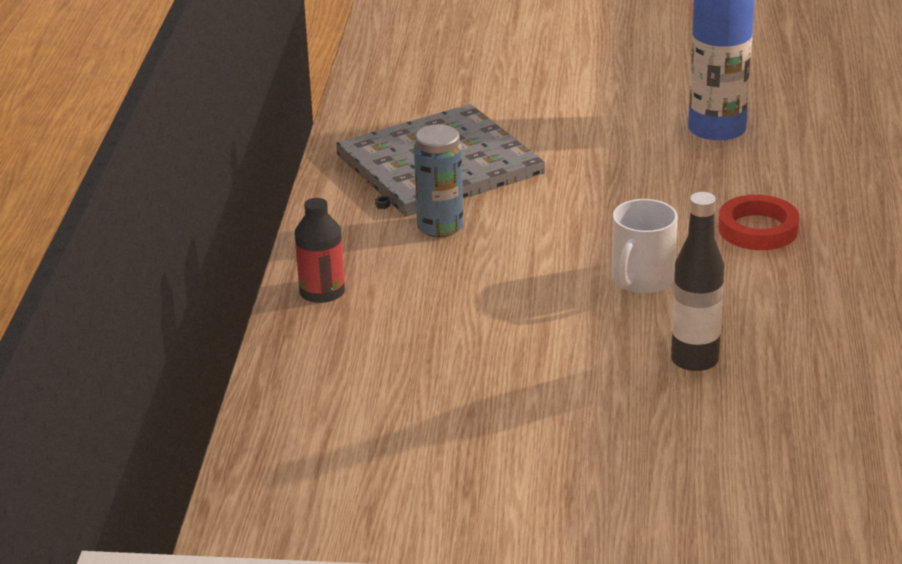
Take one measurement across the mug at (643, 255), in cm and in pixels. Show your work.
Physical size: about 12.7 cm
Edges: (643, 292), (645, 199)
Size in the image = sqrt((645 - 643)^2 + (292 - 199)^2) = 93 px
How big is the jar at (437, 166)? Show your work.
Physical size: about 15.6 cm
Edges: (436, 124), (441, 236)
Size in the image = sqrt((441 - 436)^2 + (236 - 124)^2) = 112 px
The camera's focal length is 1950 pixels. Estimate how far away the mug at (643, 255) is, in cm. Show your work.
Depth = focal length * physical size / size in the image = 1950 * 12.7 / 93 = 266.3 cm
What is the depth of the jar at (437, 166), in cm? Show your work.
Depth = focal length * physical size / size in the image = 1950 * 15.6 / 112 = 271.6 cm
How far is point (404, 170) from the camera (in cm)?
282.5
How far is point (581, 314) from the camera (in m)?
2.54
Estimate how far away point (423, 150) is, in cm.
263.7
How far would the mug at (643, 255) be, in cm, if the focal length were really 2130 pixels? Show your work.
Depth = focal length * physical size / size in the image = 2130 * 12.7 / 93 = 290.9 cm
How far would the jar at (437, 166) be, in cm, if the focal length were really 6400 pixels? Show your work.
Depth = focal length * physical size / size in the image = 6400 * 15.6 / 112 = 891.4 cm
